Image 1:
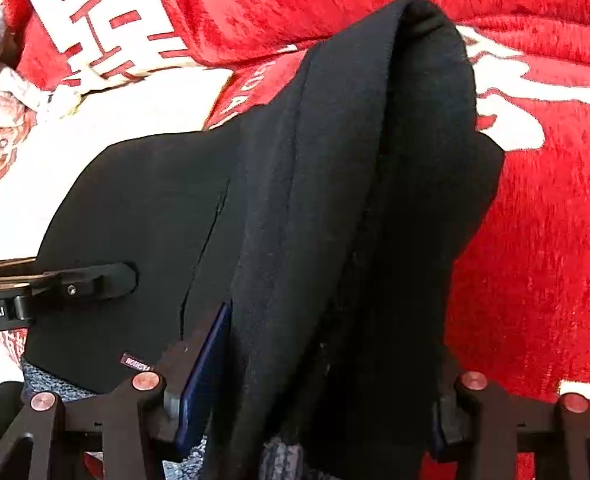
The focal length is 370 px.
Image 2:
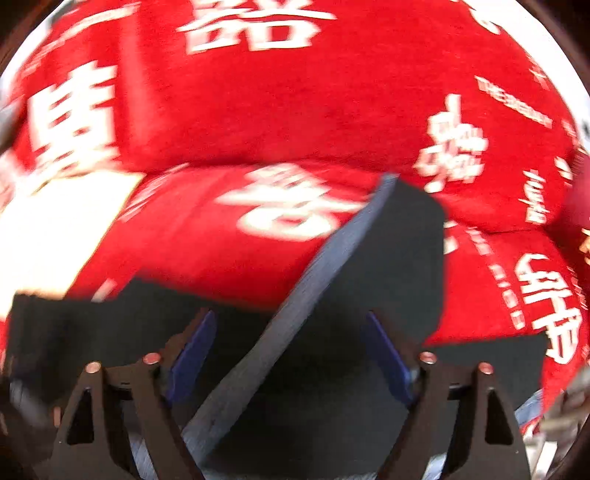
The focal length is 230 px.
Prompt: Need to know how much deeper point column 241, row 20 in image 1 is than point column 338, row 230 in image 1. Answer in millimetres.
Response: 314

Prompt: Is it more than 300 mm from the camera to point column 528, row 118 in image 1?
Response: no

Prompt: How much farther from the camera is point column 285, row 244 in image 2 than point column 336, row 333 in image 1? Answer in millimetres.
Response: 211

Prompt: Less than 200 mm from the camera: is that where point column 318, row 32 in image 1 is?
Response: no

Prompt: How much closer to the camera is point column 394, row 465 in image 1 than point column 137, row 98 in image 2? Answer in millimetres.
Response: 198

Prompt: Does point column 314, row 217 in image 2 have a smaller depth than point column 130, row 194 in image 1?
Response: no

